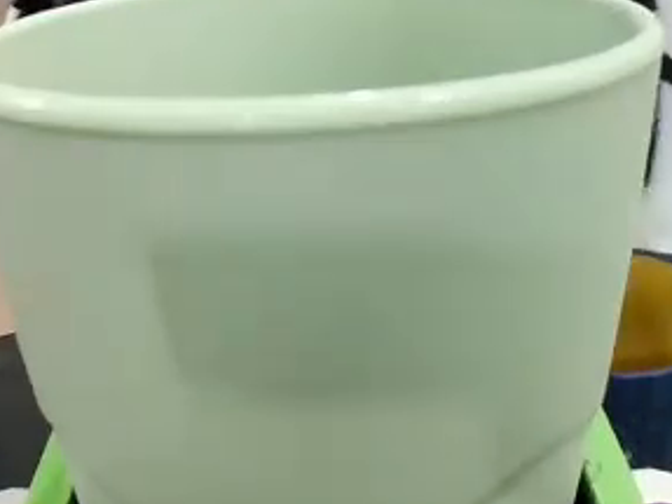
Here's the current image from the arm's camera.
pixel (406, 127) observed depth: 6.3cm.
range to pixel (532, 22): 11.6cm.
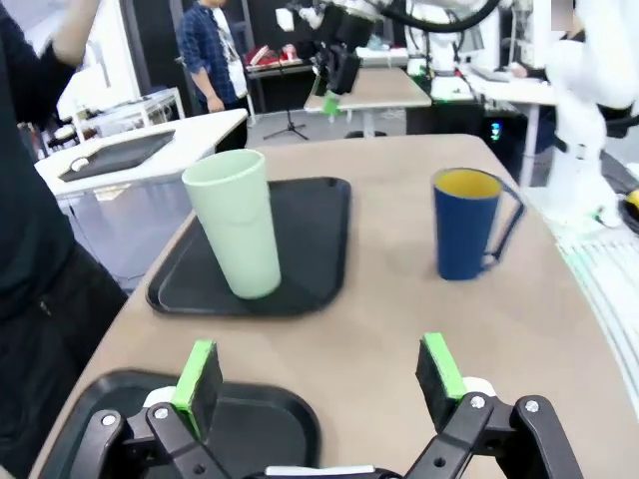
pixel (29, 311) observed depth: 34.4cm.
range to pixel (107, 59): 431.0cm.
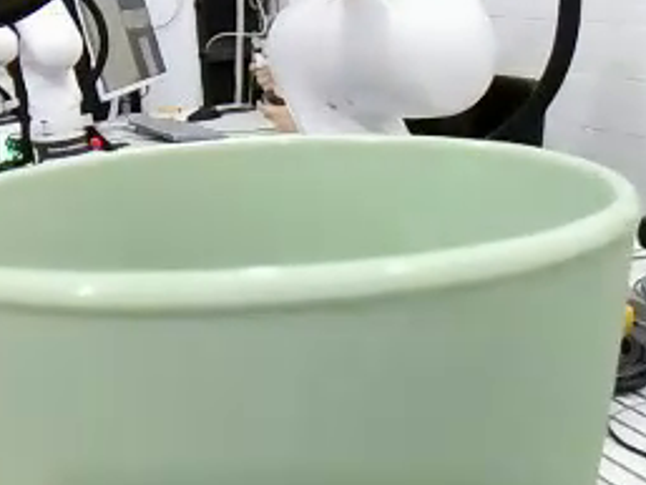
pixel (23, 310) observed depth: 6.5cm.
range to pixel (54, 403): 6.7cm.
